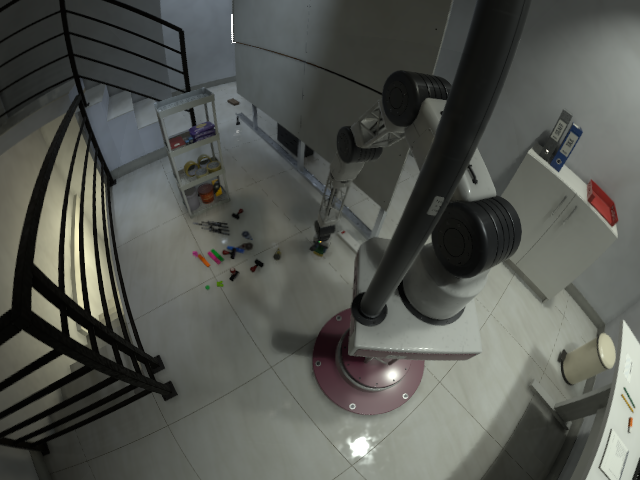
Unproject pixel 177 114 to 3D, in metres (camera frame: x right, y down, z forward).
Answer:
(-1.531, -1.348, 2.301)

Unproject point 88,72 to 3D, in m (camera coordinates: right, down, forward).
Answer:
(-2.377, -1.720, 1.525)

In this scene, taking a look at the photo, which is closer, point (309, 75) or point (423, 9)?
point (423, 9)

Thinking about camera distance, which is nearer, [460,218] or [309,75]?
[460,218]

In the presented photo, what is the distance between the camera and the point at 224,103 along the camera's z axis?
2929 mm

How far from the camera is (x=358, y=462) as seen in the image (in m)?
0.85

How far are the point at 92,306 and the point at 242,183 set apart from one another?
2.57m

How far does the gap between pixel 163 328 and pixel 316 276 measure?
2.939 ft

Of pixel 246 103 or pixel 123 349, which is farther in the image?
pixel 246 103

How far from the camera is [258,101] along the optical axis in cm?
207.8

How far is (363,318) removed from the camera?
57.8cm

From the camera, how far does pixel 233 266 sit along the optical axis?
1.44 m

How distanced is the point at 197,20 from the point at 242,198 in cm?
308.2

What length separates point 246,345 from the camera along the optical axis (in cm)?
116.5

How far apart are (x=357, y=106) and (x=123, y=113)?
187.1cm

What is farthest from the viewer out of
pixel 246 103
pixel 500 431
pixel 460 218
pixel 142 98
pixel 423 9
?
pixel 246 103

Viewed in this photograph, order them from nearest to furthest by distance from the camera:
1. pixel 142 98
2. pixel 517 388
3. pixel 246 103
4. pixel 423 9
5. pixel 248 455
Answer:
pixel 423 9 → pixel 248 455 → pixel 517 388 → pixel 142 98 → pixel 246 103

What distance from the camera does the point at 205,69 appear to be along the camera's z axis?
3.12 meters

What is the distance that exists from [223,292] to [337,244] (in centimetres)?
73.7

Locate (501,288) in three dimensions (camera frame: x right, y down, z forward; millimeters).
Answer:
(1263, 337, 1497)

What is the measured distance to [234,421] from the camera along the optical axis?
0.92m

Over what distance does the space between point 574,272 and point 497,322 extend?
26.15 inches

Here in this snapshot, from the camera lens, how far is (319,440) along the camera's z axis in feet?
2.98
